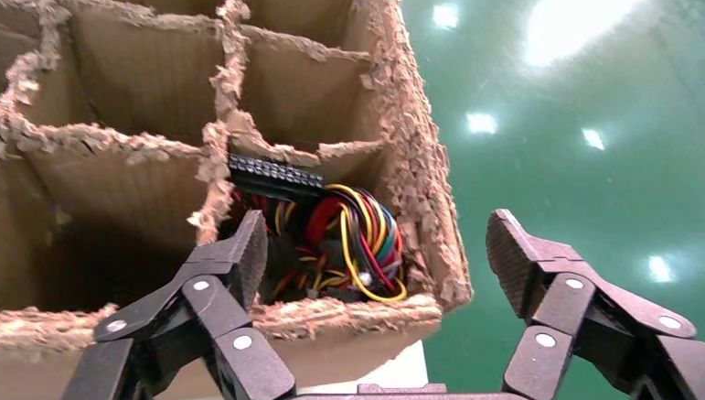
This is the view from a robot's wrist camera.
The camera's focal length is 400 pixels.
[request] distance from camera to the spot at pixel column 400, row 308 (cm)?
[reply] The camera is 16.1cm from the spot at pixel column 400, row 308.
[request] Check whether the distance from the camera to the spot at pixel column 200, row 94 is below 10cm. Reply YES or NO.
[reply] NO.
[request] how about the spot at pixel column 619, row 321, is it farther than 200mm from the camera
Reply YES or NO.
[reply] NO.
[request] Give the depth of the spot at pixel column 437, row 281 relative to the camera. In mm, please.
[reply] 180mm.
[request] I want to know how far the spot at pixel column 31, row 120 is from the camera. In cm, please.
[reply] The camera is 18.4cm from the spot at pixel column 31, row 120.
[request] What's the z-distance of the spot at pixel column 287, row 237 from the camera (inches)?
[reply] 9.0in, roughly.
